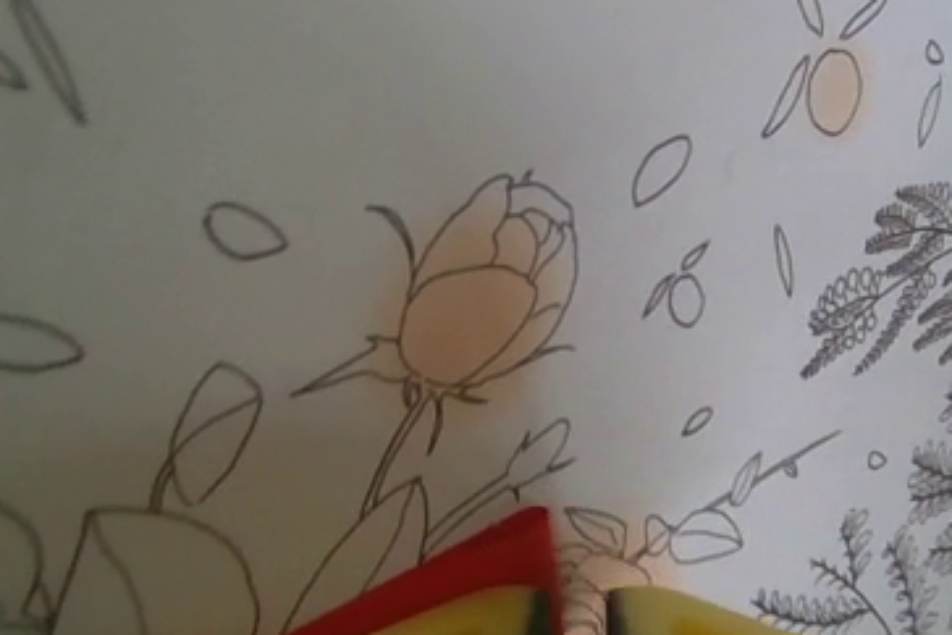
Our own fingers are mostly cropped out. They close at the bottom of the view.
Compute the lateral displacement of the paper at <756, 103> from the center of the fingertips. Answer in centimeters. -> Approximately 1.7 cm right.
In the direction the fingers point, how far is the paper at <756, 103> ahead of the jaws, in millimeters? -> Estimated 28 mm.
